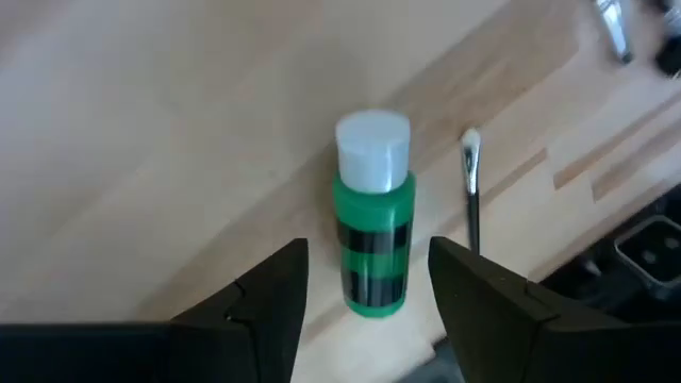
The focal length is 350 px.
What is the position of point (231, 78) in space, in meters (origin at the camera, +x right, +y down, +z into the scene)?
(-0.037, -0.038, 0.113)

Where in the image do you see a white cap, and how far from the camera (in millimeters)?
(372,147), 114 millimeters

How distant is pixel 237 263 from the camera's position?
0.526 feet

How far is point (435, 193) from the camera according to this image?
0.589 ft

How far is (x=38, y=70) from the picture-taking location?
0.095 meters

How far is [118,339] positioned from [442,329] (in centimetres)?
27.7

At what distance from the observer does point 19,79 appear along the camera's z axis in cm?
9.4

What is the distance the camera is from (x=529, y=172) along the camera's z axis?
0.648 feet

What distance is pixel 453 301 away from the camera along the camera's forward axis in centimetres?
8.9

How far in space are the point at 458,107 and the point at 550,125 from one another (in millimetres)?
65

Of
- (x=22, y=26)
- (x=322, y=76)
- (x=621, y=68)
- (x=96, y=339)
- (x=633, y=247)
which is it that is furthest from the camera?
(x=633, y=247)

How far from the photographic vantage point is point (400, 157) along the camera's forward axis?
0.119m

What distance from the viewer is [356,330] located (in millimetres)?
230

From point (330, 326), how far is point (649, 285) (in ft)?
0.768

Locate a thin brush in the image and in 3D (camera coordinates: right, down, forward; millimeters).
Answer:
(470, 197), at (70, 1, 188)

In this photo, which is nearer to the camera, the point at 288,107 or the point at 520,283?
the point at 520,283

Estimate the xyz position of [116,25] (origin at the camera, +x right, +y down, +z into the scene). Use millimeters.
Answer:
(-63, -47, 95)

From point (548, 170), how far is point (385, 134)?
0.453 feet

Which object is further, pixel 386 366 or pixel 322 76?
pixel 386 366

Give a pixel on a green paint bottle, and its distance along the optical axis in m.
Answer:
[372,239], 0.129 m
